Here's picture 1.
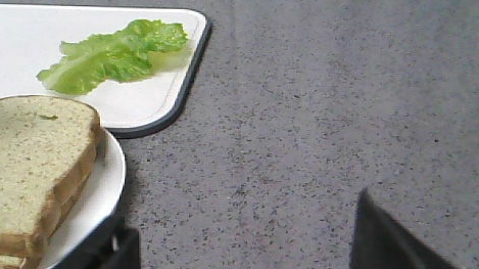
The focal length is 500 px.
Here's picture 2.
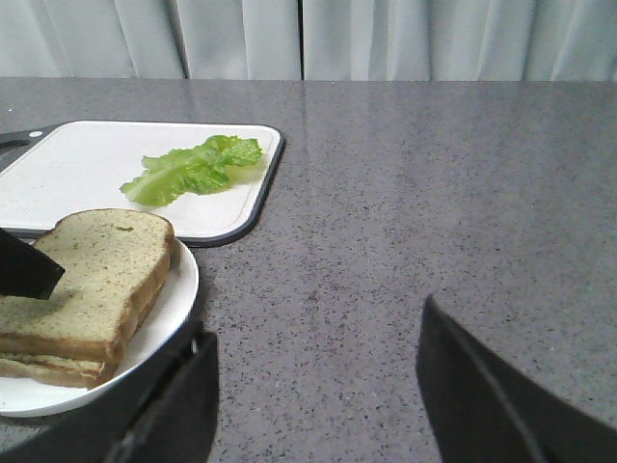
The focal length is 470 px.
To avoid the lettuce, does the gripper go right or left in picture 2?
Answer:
right
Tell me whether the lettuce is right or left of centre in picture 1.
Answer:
left
